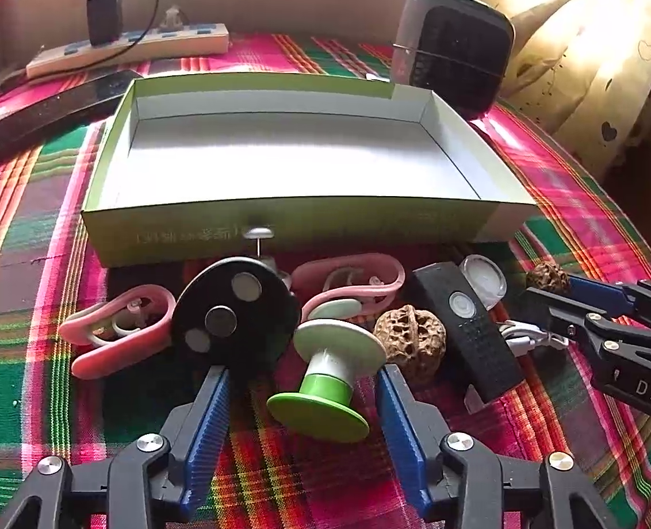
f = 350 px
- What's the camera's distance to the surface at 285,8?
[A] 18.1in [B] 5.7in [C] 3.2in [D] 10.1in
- [A]
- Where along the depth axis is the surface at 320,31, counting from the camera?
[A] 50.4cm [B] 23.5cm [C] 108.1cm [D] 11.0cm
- [A]
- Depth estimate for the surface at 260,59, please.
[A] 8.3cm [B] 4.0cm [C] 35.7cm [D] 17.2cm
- [C]
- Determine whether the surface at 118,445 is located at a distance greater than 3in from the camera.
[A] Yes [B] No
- [A]
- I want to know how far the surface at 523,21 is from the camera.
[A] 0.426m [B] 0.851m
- [A]
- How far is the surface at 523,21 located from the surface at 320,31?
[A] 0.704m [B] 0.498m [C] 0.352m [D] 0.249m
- [C]
